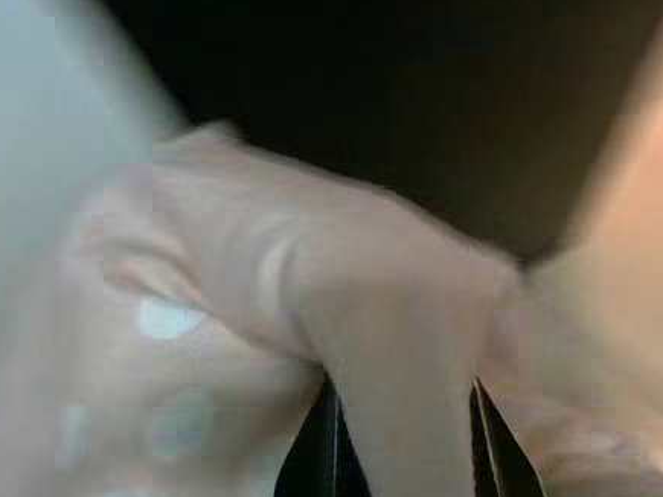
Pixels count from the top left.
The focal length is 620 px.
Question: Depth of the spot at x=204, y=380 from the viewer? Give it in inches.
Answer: 4.0 inches.

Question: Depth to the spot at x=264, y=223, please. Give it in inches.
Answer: 4.1 inches.

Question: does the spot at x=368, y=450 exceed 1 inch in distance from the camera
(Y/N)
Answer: Y.

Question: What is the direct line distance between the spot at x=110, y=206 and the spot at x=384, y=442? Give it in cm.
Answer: 9.0 centimetres.

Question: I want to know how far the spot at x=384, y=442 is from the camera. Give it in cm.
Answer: 6.8 centimetres.

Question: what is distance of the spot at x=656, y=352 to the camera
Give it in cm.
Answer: 88.2 centimetres.

